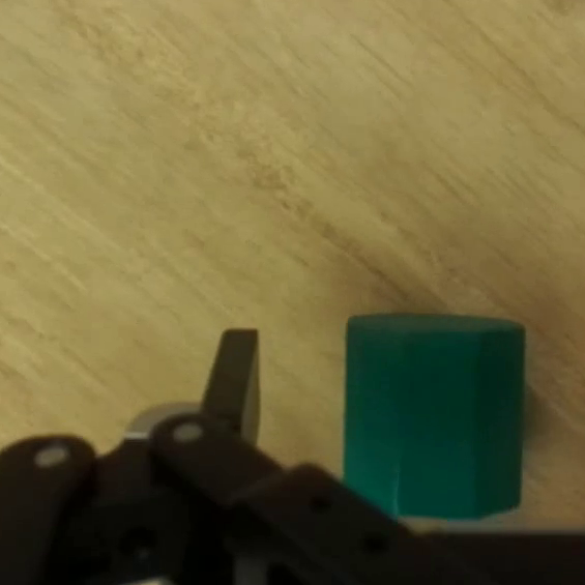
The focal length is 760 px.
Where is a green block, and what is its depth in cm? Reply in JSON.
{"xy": [433, 420], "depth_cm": 14.8}
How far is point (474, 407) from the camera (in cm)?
14.7
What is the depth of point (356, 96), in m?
0.185
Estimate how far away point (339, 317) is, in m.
0.186
